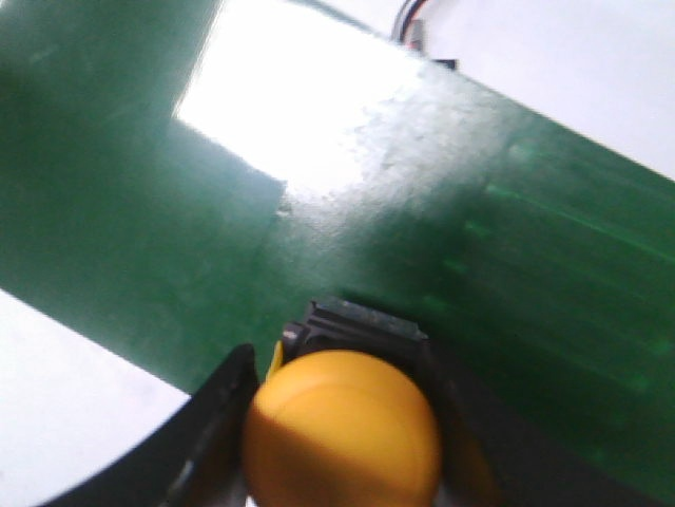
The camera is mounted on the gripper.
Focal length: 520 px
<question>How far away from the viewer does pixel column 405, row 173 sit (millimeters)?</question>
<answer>~185 mm</answer>
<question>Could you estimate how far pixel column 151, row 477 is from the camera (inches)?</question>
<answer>~2.6 in</answer>
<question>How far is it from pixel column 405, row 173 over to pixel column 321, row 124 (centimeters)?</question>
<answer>~3.5 cm</answer>
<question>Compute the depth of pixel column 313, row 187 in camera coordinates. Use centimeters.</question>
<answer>~19.0 cm</answer>
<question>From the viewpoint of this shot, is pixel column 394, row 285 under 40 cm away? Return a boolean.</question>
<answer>true</answer>
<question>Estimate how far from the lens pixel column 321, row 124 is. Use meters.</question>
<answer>~0.188 m</answer>
